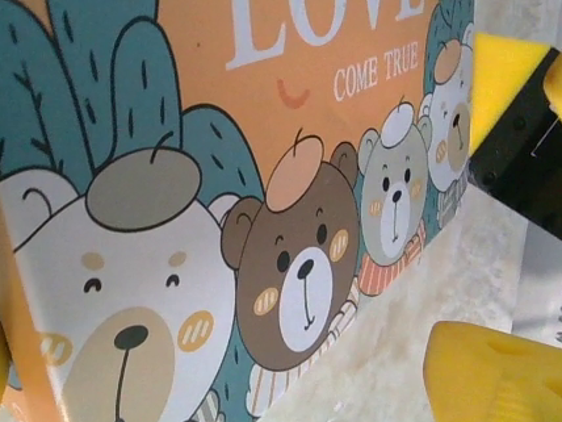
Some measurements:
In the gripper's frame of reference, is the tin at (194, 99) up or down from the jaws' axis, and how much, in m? 0.042 m up
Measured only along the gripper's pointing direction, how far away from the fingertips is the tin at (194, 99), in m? approximately 0.014 m
